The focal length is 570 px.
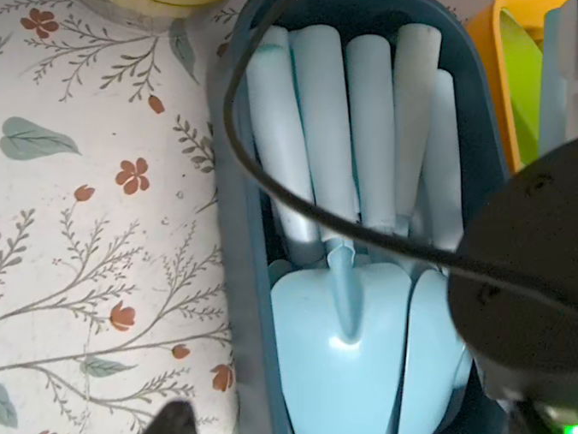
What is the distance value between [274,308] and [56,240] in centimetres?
10.0

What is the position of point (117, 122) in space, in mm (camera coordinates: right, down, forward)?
(-83, -45, 288)

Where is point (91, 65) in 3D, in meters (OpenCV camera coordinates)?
(-0.095, -0.071, 0.285)

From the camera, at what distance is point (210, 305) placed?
301mm

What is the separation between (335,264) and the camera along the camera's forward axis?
27.6cm

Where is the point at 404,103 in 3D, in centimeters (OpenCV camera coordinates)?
(6.5, -6.0, 30.8)

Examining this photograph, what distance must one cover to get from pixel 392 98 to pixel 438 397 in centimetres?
14.5

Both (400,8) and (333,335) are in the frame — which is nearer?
(333,335)

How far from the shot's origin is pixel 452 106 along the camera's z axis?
32.5 centimetres

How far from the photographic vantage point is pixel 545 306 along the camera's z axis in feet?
0.36

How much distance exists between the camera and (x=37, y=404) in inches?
10.31

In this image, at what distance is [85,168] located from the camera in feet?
0.92

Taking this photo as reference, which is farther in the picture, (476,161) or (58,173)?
(476,161)

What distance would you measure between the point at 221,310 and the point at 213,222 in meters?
0.04

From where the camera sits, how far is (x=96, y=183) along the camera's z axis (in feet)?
0.92

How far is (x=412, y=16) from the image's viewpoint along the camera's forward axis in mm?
321

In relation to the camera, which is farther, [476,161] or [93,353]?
[476,161]

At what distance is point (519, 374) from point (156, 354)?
0.682ft

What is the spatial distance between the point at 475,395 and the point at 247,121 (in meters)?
0.19

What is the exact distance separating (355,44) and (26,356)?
205mm

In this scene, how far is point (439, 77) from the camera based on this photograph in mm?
320
